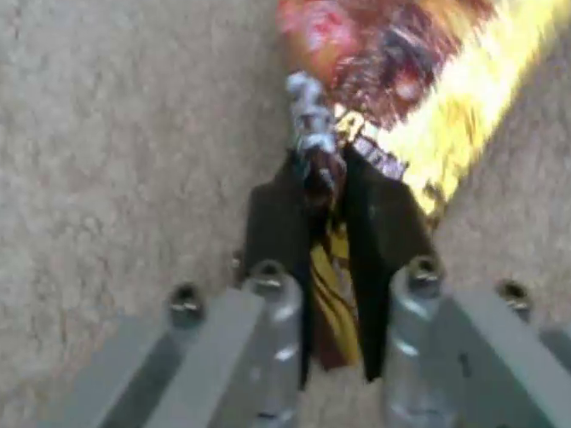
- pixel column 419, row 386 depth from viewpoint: 90 mm
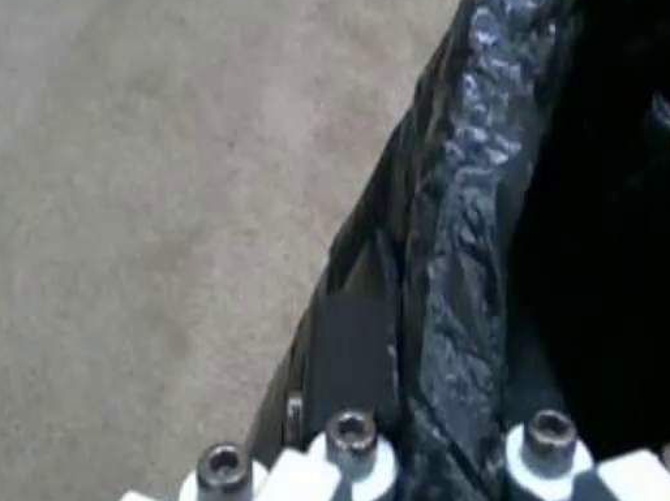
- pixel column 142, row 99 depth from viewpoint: 663 mm
